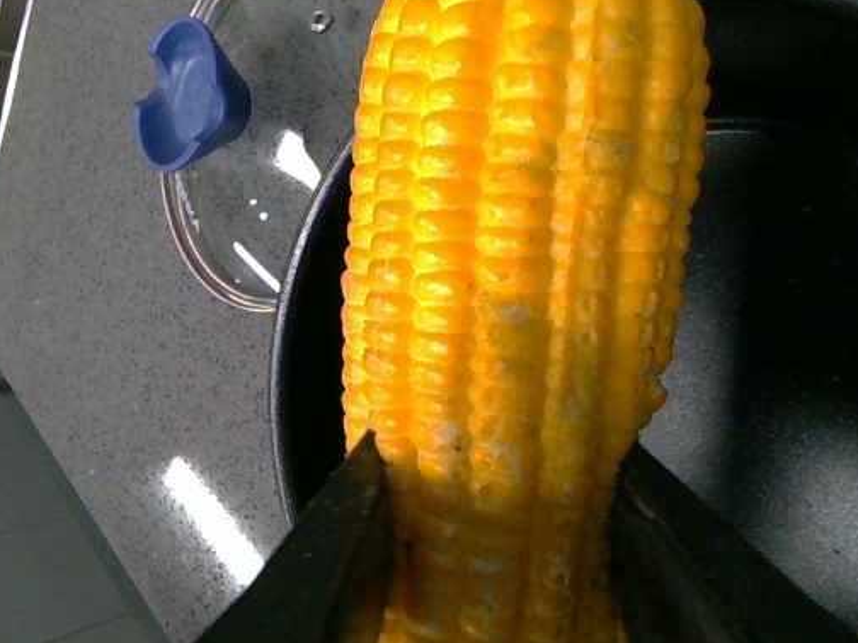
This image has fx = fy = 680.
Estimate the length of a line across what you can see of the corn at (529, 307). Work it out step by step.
True size ≈ 4.6 cm
Endpoints: (343, 293), (674, 319)
Size in pixels = √((674 - 343)² + (319 - 293)²) = 332 px
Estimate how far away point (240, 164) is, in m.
0.320
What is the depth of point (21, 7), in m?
0.498
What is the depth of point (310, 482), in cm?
17.5
